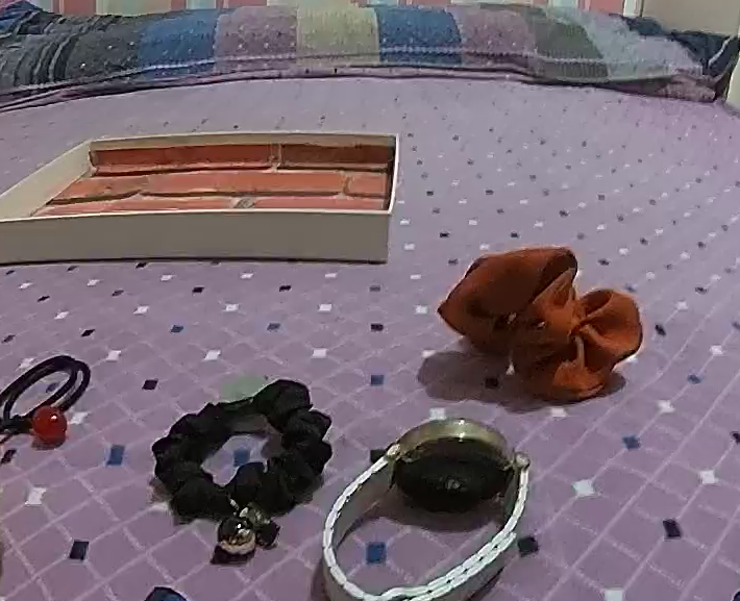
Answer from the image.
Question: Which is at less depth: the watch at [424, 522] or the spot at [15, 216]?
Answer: the watch at [424, 522]

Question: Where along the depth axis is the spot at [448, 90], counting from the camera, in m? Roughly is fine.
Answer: 1.10 m

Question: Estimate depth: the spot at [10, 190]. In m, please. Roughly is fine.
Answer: 0.49 m

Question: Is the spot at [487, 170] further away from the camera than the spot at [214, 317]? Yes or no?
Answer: yes

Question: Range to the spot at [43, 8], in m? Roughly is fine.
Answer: 1.70 m

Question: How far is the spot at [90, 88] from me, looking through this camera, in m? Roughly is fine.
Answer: 1.19 m

